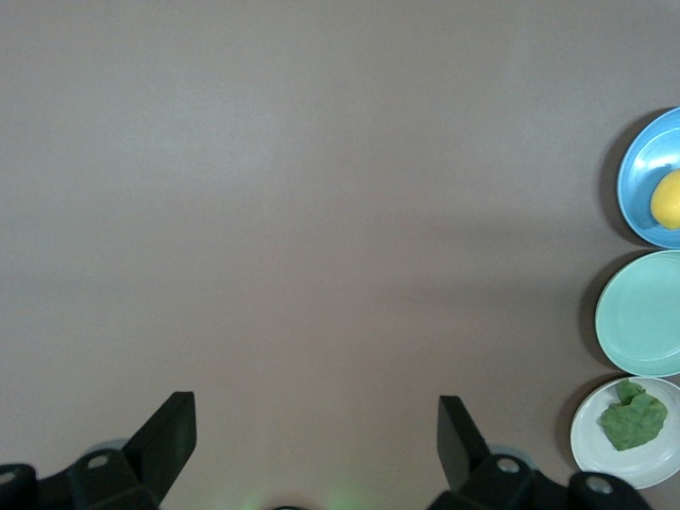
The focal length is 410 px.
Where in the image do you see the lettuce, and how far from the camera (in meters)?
[633,417], 0.618 meters

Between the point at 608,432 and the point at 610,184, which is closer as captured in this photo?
the point at 610,184

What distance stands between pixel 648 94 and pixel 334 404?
0.642 m

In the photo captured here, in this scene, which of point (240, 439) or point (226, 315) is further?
point (240, 439)

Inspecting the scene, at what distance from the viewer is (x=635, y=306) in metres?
0.609

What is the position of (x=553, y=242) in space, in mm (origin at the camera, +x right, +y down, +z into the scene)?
(310, -25, 606)

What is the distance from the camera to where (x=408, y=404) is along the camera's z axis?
2.153 ft

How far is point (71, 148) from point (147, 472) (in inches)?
24.24

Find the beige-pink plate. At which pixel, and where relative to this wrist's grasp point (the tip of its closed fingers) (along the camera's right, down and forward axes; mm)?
[593, 446], offset (408, 235, 484)

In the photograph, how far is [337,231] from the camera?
60.5 centimetres

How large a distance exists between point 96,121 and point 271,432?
539 millimetres

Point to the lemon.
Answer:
(667, 200)

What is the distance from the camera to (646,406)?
24.09 inches

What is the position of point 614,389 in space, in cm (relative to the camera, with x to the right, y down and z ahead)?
(42.1, 20.2, 63.3)

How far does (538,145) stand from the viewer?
57.9cm

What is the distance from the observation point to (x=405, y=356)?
64.1 centimetres

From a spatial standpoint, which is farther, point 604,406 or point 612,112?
point 604,406

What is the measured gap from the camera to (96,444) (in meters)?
0.676

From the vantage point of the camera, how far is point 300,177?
590mm

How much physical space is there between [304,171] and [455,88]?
238 mm

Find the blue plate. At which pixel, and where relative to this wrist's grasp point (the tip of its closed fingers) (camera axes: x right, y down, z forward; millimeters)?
(638, 170), offset (428, -189, 415)
